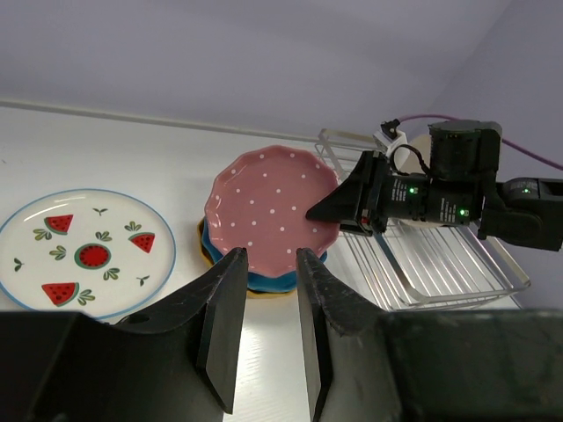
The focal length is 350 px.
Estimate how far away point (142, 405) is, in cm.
4.9
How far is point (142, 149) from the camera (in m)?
0.62
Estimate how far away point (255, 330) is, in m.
0.47
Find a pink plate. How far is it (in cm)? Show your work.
Pixel: (262, 195)
Edge pixels: (270, 147), (273, 277)
Size in the image = √((273 - 270)² + (277 - 147)²) = 130 px
Actual size ≈ 19.1 cm
Distance from the camera = focal length × actual size / size in the image = 350 × 19.1 / 130 = 51.4 cm
